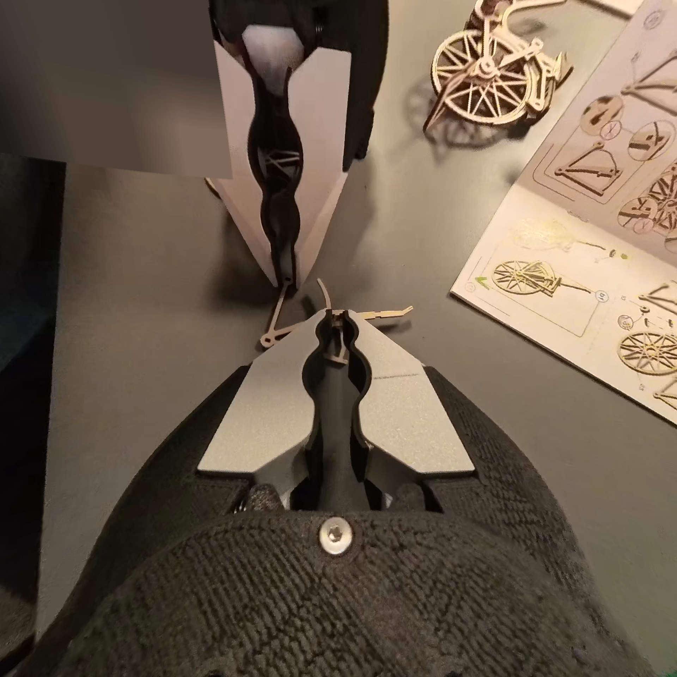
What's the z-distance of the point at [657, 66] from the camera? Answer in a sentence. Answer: The camera's distance to the point at [657, 66] comes out to 5.5 inches.
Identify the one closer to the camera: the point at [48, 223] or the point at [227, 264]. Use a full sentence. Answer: Of the point at [48, 223] and the point at [227, 264], the shallower in depth is the point at [227, 264].
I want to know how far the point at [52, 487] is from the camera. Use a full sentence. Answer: Relative to the camera, the point at [52, 487] sits at a depth of 5.8 inches.
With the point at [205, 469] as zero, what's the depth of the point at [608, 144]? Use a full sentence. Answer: The front-to-back separation from the point at [205, 469] back to the point at [608, 144] is 3.7 inches.
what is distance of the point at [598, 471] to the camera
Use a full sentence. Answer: In camera coordinates, the point at [598, 471] has a depth of 5.9 inches.
